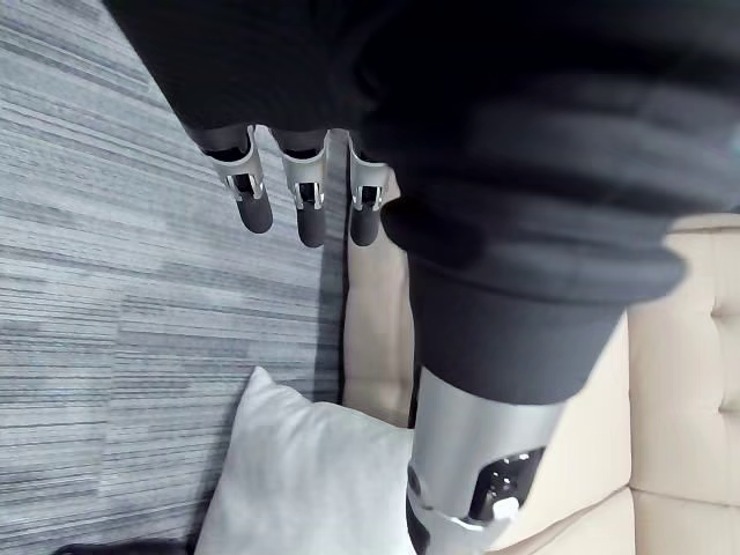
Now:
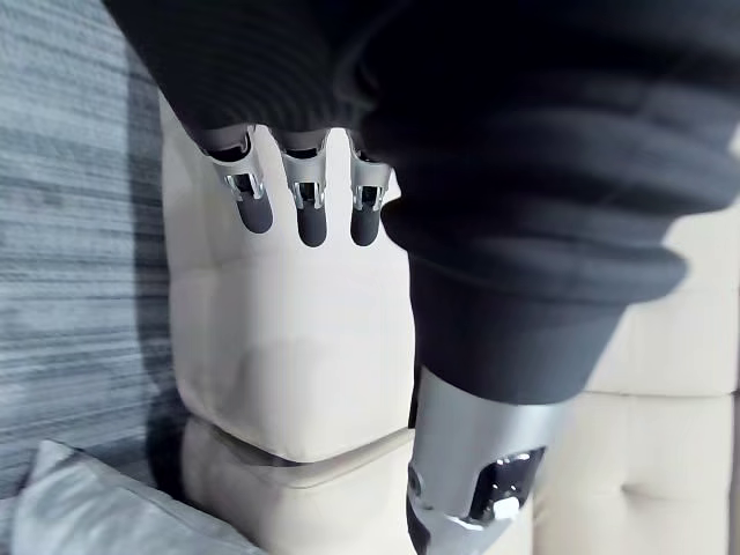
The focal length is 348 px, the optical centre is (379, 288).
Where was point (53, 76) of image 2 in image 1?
hidden
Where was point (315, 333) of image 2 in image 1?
hidden
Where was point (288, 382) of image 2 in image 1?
hidden
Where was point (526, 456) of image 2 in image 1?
on the gripper
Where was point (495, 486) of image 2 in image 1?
on the gripper
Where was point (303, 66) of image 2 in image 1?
on the gripper
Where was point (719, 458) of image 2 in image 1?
out of view
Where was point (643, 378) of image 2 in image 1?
out of view
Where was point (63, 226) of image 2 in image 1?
[297, 315]
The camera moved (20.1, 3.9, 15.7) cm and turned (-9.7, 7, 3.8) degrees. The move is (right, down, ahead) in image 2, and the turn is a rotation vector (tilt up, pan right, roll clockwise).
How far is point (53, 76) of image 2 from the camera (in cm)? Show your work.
Same point in image 1: hidden, so can't triangulate
Estimated depth ≈ 47.0 cm
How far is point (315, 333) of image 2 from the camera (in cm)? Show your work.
Same point in image 1: hidden, so can't triangulate
Estimated depth ≈ 34.4 cm
